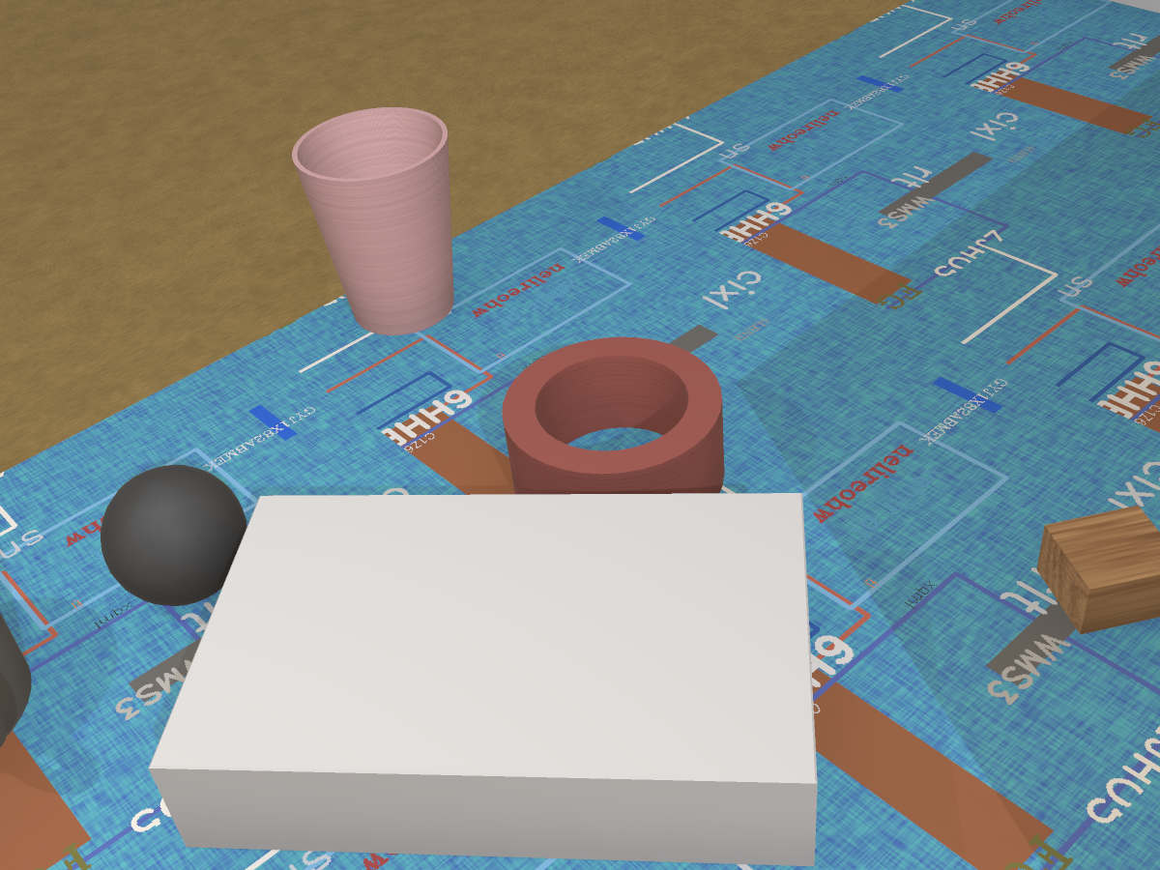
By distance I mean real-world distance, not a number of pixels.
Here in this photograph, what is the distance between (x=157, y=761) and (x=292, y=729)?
5.1 cm

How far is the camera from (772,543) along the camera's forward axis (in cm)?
56.5

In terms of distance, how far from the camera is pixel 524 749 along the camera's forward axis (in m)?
0.494

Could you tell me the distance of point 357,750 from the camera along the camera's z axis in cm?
50.0

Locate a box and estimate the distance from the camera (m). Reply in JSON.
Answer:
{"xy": [506, 681], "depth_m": 0.520}

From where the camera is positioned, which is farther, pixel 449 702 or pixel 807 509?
pixel 807 509

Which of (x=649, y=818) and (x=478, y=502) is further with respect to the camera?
(x=478, y=502)

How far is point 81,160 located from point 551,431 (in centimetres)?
272.9

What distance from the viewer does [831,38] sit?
323.9cm

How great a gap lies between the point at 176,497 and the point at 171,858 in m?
0.160

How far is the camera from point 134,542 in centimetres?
60.1

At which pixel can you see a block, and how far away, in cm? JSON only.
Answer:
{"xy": [1103, 568], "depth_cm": 57.1}

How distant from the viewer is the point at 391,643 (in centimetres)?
54.1

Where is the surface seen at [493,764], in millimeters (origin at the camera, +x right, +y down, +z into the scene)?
(-32, 121, 490)

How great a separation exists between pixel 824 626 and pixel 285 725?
0.239m

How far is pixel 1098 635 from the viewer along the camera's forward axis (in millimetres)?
579

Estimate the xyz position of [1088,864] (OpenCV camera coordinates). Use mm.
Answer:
(189, 159, 496)

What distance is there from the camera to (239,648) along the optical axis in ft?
1.792

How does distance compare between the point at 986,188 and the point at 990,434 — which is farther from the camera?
the point at 986,188
